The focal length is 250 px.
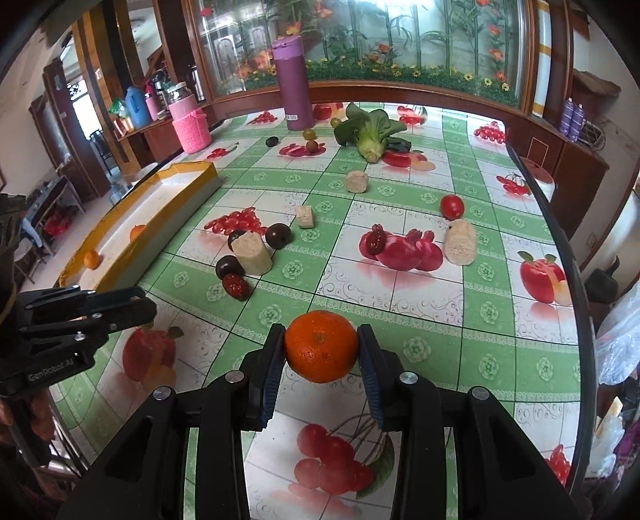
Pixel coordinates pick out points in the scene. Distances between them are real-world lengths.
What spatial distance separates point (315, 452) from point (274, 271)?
0.167m

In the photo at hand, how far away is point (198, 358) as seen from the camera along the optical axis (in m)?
0.187

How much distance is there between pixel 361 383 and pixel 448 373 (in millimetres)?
69

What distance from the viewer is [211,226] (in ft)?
0.976

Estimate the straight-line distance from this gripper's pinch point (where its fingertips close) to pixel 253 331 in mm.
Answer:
94

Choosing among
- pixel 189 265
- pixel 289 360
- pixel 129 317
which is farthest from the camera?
pixel 189 265

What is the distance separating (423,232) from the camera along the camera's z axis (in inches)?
9.89

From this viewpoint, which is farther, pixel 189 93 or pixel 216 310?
pixel 189 93

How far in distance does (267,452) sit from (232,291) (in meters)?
0.140

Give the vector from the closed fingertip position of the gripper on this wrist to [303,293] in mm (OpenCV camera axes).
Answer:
(-15, -12, 91)

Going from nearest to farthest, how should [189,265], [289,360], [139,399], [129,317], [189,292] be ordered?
[289,360]
[129,317]
[139,399]
[189,292]
[189,265]

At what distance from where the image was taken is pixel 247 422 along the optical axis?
2.47 inches

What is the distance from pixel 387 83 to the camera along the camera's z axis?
2.948 ft

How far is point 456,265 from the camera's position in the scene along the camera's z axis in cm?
21.9

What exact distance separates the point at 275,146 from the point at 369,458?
0.493 meters

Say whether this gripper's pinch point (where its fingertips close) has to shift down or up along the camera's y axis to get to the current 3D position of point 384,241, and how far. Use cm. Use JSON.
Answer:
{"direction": "up", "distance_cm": 6.2}

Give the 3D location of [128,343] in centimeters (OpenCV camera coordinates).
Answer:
(-20.6, 8.3, 19.8)

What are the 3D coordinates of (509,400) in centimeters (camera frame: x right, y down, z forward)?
(15.2, 10.6, 12.9)

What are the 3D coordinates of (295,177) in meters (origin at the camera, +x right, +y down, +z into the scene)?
(-0.034, -0.134, 0.348)

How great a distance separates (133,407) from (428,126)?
2.191 feet

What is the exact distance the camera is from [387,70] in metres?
0.881

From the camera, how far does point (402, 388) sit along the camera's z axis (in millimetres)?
70

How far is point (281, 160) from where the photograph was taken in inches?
15.36

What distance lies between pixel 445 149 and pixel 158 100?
1.887 m

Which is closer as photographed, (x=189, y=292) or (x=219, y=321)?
(x=219, y=321)

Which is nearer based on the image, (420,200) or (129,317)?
(129,317)

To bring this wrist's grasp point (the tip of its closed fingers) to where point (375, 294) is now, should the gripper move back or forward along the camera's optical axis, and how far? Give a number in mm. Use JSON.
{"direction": "forward", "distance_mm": 82}
